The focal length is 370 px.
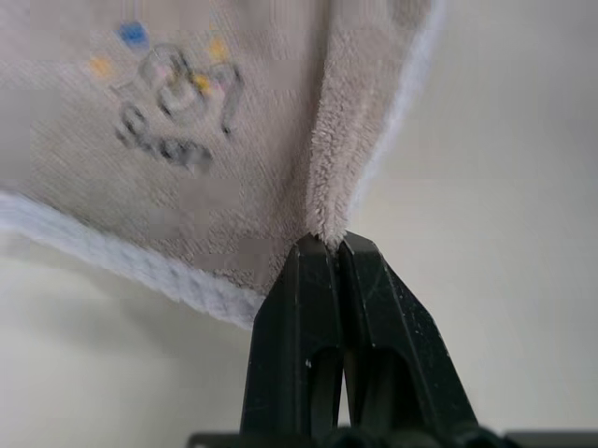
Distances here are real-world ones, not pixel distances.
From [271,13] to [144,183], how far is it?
69 millimetres

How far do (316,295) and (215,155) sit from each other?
0.062 meters

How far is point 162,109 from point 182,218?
38 mm

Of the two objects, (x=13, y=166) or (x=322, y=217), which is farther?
(x=13, y=166)

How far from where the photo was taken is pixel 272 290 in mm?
72

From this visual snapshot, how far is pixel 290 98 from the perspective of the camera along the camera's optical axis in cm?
11.4

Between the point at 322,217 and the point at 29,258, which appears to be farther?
the point at 29,258

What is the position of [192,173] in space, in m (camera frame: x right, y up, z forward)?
(-0.031, 0.015, 0.110)

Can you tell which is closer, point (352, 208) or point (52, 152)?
point (352, 208)

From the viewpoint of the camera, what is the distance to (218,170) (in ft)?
0.360

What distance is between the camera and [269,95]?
4.55 inches

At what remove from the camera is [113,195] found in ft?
0.359

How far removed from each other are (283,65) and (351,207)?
0.057m

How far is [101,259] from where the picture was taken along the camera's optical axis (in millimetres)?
107

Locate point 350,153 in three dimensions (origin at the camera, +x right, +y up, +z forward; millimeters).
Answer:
(13, 18, 92)

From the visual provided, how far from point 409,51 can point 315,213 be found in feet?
0.187

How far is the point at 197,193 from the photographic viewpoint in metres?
0.108

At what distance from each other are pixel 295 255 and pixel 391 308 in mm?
23

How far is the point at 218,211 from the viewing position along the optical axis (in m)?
0.105

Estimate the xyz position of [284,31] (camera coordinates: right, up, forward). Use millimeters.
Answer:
(-4, 63, 119)

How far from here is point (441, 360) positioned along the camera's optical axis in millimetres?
60
